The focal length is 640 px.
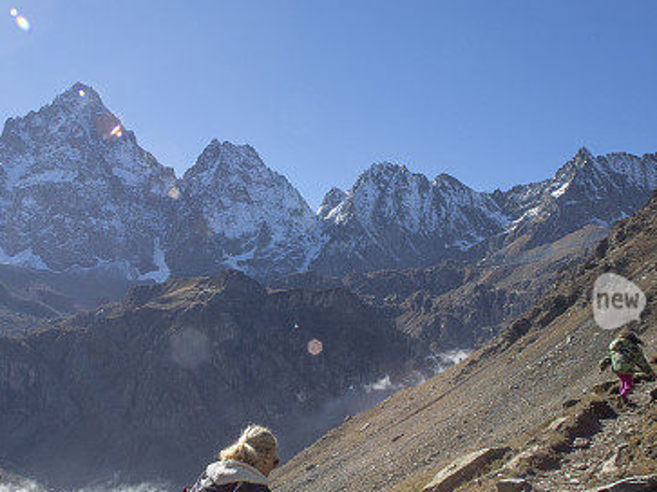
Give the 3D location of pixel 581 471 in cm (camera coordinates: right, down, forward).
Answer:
(695, 634, 1797)

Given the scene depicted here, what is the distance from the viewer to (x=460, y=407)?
7041cm

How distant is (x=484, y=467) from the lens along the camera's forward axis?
23.5 metres

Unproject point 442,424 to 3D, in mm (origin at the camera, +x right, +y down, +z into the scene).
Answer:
(11219, 18202, 64248)

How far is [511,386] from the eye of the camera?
66.2 metres

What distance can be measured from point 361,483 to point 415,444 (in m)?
12.0

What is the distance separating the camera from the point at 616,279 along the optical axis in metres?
83.0

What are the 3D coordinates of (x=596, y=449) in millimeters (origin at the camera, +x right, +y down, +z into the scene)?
(7857, 6134, 19308)

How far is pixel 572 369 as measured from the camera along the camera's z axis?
5650 cm

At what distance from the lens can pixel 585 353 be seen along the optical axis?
2353 inches

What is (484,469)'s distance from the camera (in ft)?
76.4

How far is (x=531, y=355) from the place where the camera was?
8107 cm

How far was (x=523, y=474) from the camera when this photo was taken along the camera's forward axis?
753 inches
